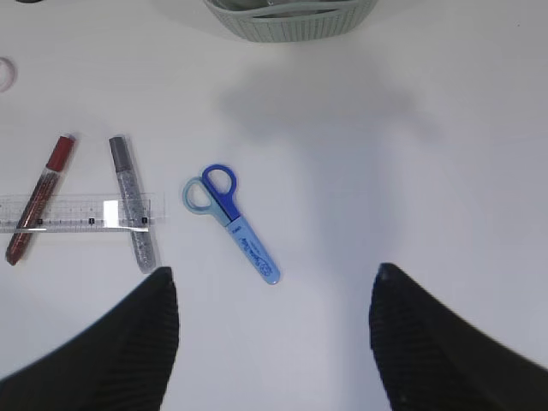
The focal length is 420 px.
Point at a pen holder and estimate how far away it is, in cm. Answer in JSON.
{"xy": [301, 20], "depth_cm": 32.4}
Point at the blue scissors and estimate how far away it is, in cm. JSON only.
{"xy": [221, 207], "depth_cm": 38.8}
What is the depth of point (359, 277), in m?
0.38
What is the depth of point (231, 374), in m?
0.39
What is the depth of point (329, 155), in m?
0.39
